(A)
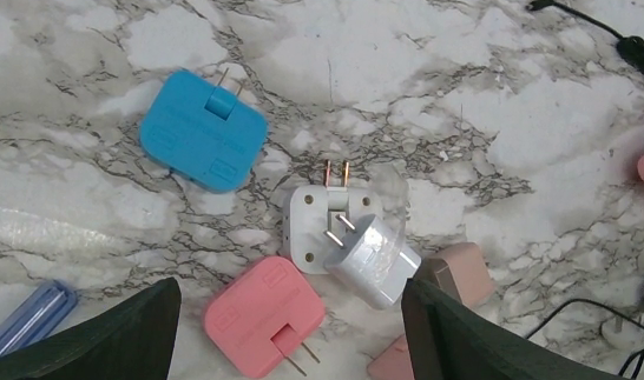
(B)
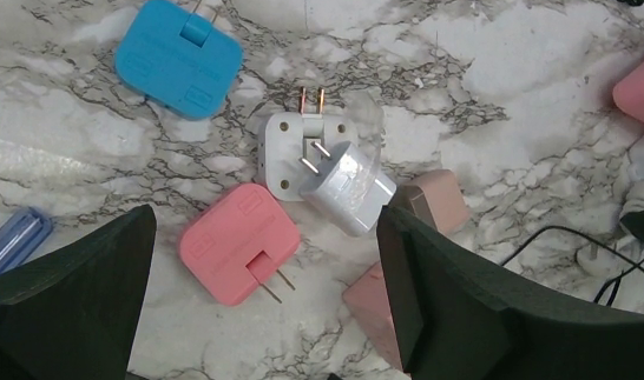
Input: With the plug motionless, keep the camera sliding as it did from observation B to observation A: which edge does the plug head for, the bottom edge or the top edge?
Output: The bottom edge
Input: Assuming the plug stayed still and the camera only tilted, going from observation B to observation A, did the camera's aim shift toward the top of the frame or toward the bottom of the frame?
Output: Toward the top of the frame
